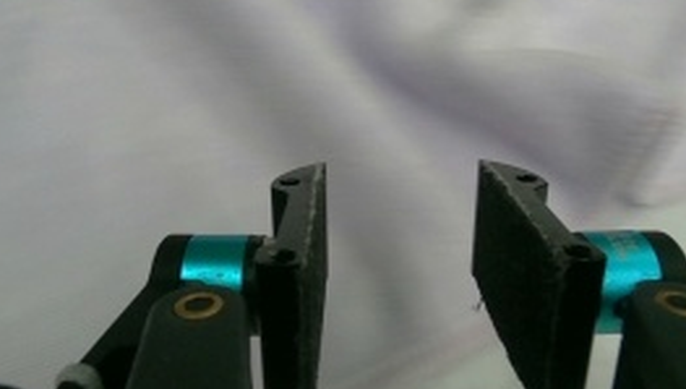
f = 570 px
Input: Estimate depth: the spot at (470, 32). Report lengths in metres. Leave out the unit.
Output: 0.194
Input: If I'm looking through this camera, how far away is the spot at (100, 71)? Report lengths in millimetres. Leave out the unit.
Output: 177
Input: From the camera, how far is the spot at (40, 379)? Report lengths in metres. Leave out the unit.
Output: 0.133
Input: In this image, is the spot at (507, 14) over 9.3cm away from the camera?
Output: yes
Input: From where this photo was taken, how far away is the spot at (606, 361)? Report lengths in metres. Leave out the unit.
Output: 0.132
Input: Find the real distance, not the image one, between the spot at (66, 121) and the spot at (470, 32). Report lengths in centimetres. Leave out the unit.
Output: 13.3
